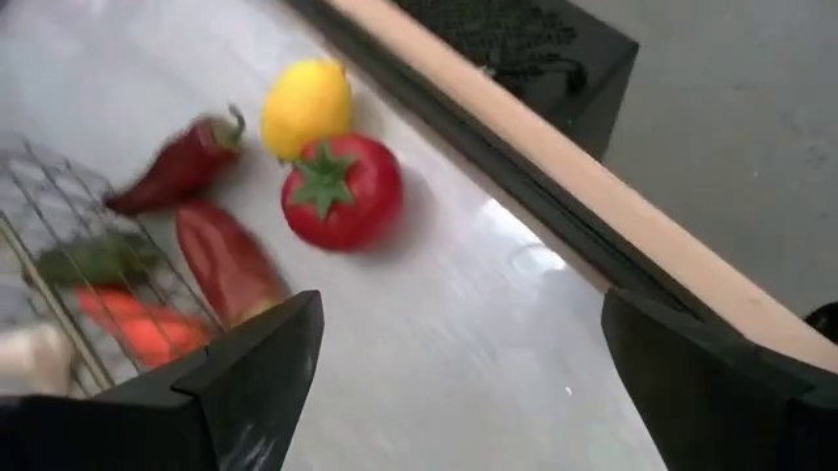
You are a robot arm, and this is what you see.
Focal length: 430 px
If the lemon were slid left in the camera's view with the gripper held still, would the two get closer?
No
Is the lemon inside a full-height crop that spans from the image's left edge to the gripper?
Yes
